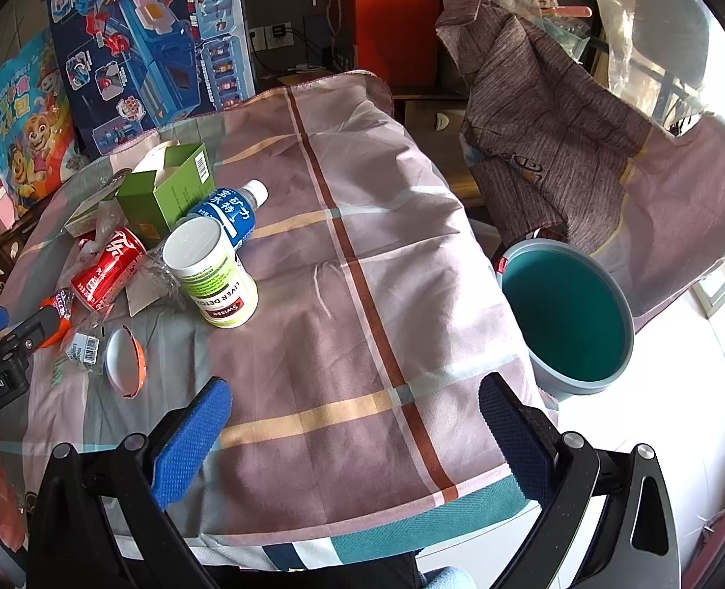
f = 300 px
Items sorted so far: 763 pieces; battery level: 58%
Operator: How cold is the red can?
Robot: I can't tell how cold the can is from a photo.
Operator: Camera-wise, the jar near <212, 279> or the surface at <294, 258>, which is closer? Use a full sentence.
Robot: Looking at the jar near <212, 279> and the surface at <294, 258>, what sits nearer the lens is the jar near <212, 279>.
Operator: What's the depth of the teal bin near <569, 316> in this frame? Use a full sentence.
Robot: Seen from the camera, the teal bin near <569, 316> lies at a depth of 42.9 centimetres.
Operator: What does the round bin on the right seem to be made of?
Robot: It seems to be made of plastic.
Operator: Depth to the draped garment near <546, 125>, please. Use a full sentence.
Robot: In this image, the depth of the draped garment near <546, 125> is roughly 50.0 centimetres.
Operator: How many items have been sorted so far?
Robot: So far, 763 pieces have been sorted.
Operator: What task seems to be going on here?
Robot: It looks like a gripper is being used to clear the cluttered items off the table, perhaps into the bin, though nothing is being held yet.
